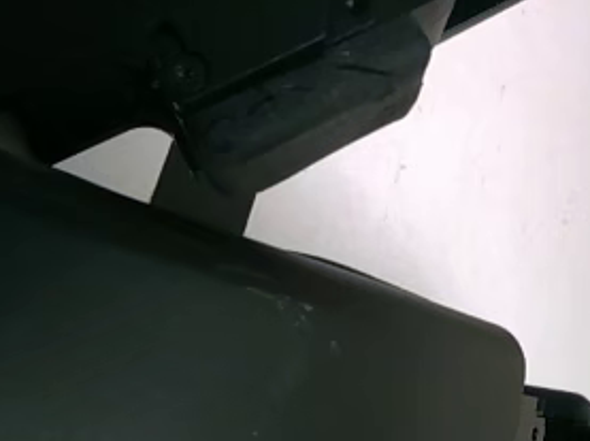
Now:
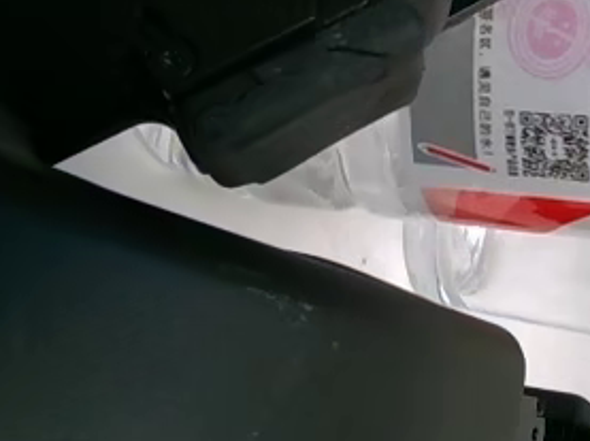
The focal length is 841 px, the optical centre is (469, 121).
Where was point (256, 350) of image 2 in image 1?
on the gripper
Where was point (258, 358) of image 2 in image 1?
on the gripper
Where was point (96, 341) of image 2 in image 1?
on the gripper
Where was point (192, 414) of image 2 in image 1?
on the gripper
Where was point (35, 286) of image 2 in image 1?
on the gripper
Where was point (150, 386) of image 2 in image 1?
on the gripper
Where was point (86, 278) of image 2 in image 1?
on the gripper
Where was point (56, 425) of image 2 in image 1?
on the gripper
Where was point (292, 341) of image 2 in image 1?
on the gripper
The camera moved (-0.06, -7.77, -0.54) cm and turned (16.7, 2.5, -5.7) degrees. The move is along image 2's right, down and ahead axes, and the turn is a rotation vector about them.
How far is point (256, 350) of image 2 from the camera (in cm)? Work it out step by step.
In image 1: it moves with the camera, so can't triangulate
Depth ~ 6.6 cm
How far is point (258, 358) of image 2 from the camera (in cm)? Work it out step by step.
In image 1: it moves with the camera, so can't triangulate
Depth ~ 6.6 cm
